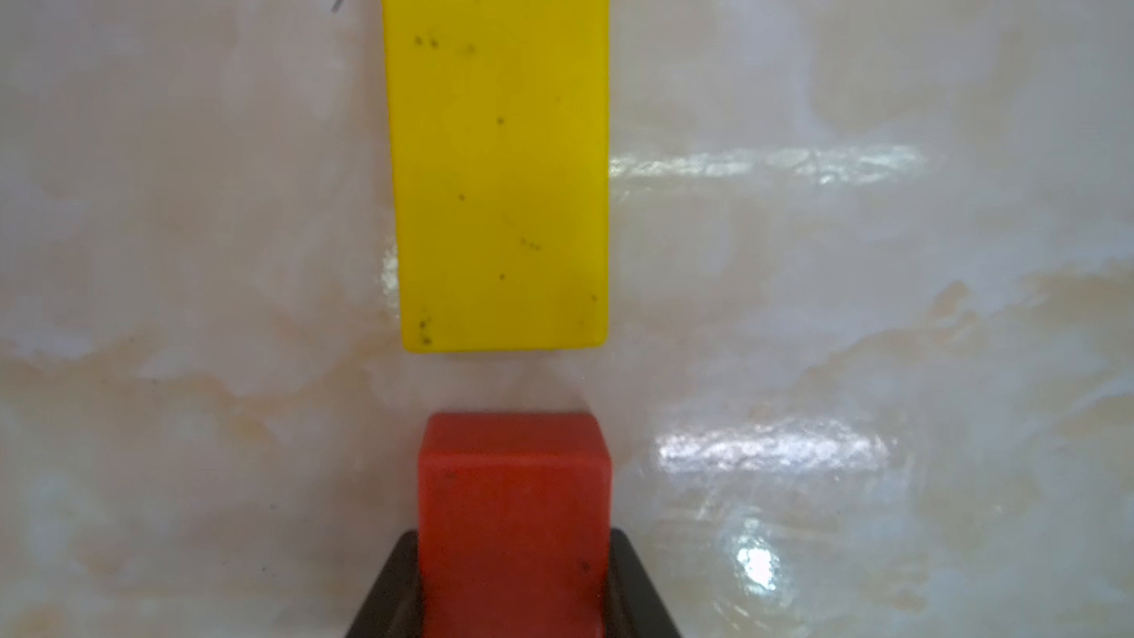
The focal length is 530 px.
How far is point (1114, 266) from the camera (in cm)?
8.8
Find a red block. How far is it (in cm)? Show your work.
Position in the image: (513, 523)
Edge pixels: (421, 576), (605, 576)
Size in pixels = 605 - 421 = 184 px
True size ≈ 2.8 cm
Depth = focal length · true size / size in pixels = 530 · 2.8 / 184 = 8.1 cm
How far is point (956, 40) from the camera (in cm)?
8.3
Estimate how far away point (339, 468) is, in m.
0.095
